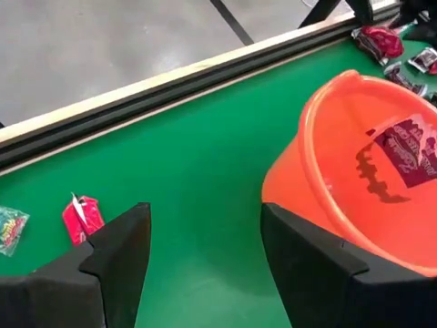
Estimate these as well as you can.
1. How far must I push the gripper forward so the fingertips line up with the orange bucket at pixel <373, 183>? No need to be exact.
Around 19 centimeters forward.
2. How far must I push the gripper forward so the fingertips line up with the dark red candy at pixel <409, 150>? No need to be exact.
Around 17 centimeters forward.
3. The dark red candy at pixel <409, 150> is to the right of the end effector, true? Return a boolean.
True
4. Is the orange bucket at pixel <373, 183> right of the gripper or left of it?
Should be right.
